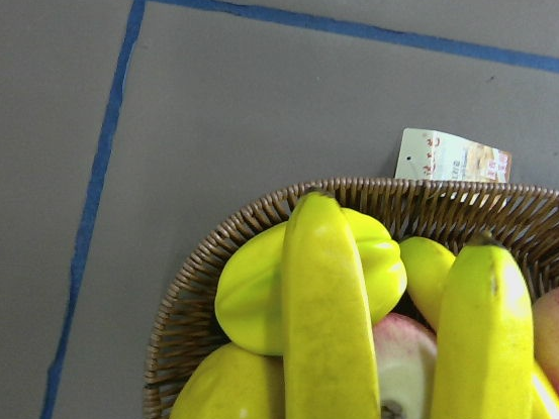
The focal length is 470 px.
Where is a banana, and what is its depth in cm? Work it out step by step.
Pixel: (329, 350)
Edge pixels: (282, 310), (368, 307)
Span in the image = √((368 - 282)² + (310 - 307)²) = 86 px
Actual span ≈ 3.6 cm
Depth = focal length · actual span / span in the image = 470 · 3.6 / 86 = 19.7 cm
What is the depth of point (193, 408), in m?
0.222
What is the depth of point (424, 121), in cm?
30.9
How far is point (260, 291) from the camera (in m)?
0.229
